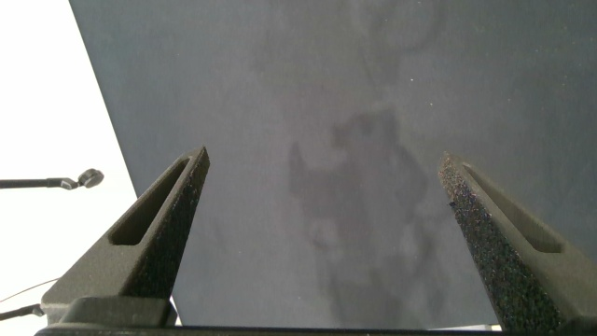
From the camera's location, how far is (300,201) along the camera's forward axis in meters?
0.32

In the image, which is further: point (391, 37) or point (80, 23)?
point (80, 23)

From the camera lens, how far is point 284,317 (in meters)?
0.35

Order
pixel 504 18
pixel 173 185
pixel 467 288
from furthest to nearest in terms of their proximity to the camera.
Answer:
pixel 467 288, pixel 504 18, pixel 173 185

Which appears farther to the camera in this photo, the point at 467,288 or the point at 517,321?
the point at 467,288

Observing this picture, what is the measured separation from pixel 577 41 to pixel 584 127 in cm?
7.1

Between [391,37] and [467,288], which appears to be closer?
[391,37]

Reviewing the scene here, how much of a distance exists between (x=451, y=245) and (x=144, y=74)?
367 millimetres

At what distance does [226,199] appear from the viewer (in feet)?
1.10

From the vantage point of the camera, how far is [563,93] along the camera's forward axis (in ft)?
0.83

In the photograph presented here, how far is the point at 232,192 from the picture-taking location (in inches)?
13.11

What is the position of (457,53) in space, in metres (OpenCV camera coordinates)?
(0.140, -0.100, 0.264)

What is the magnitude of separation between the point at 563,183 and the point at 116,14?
469 mm

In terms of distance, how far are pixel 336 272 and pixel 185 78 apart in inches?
10.29

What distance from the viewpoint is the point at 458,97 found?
0.887 feet

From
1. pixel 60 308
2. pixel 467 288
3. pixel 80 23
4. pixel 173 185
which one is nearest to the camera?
pixel 60 308

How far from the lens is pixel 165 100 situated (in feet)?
1.07

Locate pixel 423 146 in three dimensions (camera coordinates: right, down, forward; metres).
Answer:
(0.117, -0.020, 0.284)

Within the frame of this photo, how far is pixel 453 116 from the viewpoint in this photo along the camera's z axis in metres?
0.27

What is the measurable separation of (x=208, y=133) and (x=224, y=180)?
2.13 inches

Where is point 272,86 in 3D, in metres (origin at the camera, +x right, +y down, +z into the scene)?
(-0.025, -0.081, 0.302)

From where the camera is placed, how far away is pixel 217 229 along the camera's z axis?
1.134 feet

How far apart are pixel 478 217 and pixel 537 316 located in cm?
3.1
